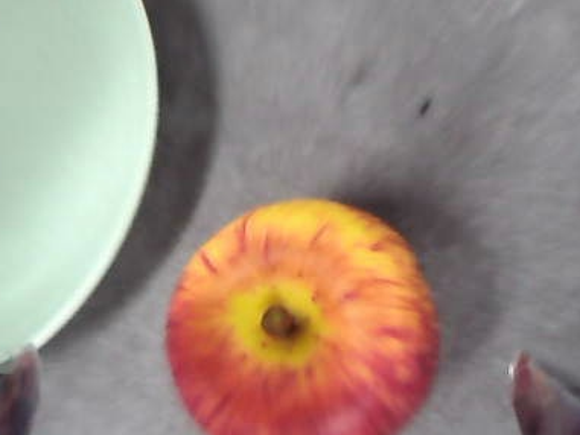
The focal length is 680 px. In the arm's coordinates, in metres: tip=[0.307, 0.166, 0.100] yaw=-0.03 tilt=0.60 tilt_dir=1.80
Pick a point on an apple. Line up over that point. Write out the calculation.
Apple: pixel (302, 330)
Spot straight below the gripper: (297, 372)
Error right in the picture ≈ 0.001 m
Error up in the picture ≈ 0.010 m
Picture right, in the arm's axes = (cos(yaw), sin(yaw)) = (cos(-0.03), sin(-0.03)) = (1.000, -0.030)
Picture up, in the arm's axes = (-sin(yaw), cos(yaw)) = (0.030, 1.000)
Move = error right * picture right + error up * picture up = 0.001 * (1.000, -0.030) + 0.010 * (0.030, 1.000) = (0.001, 0.010) m
New position = tip + move = (0.307, 0.166) + (0.001, 0.010) = (0.308, 0.176) m
Length of the move = sqrt(0.001^2 + 0.010^2) = 0.010 m
Lined up before the move (within 0.02 m)? 0.010 < 0.02, so yes
